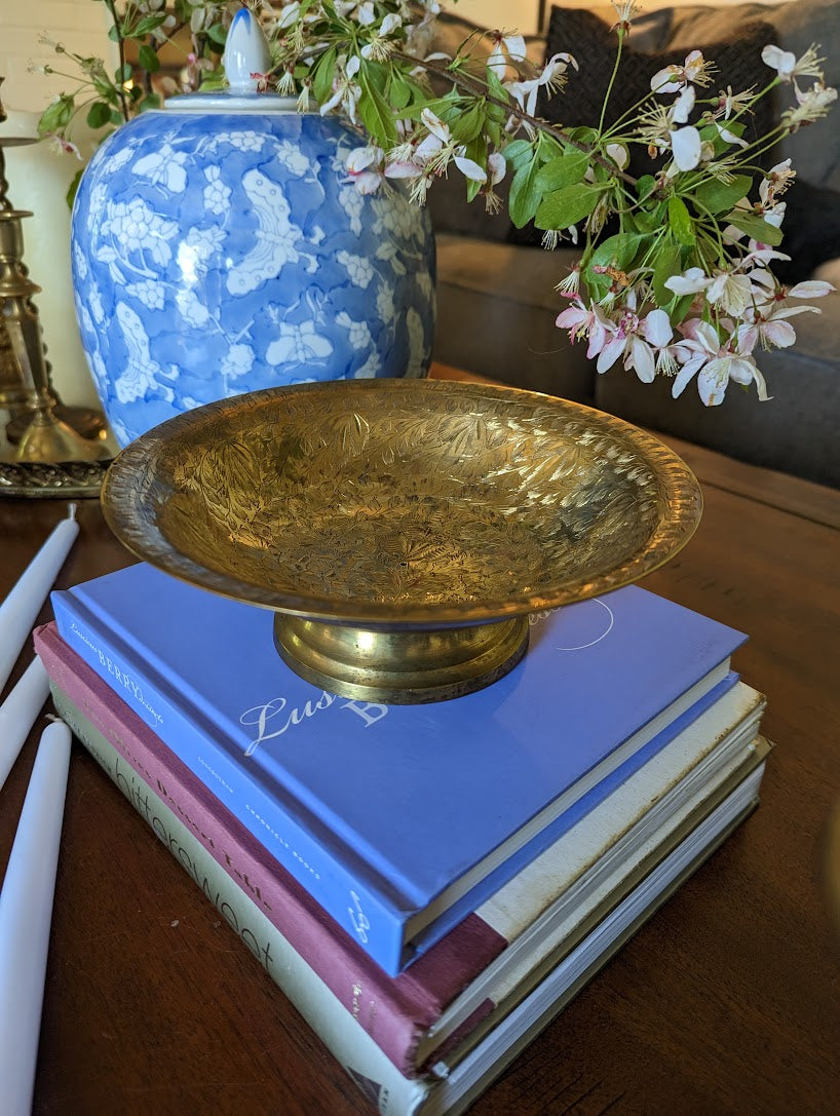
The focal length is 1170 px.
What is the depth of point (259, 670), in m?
0.451
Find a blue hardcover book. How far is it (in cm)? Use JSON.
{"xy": [398, 765], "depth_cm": 40.9}
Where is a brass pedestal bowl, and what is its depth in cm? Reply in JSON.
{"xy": [402, 523], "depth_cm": 49.9}
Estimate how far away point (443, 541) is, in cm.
48.6
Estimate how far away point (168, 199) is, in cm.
54.7
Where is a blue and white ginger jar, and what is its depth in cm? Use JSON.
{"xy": [242, 258], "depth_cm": 54.8}
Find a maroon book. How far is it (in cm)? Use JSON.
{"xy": [279, 890], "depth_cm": 39.0}
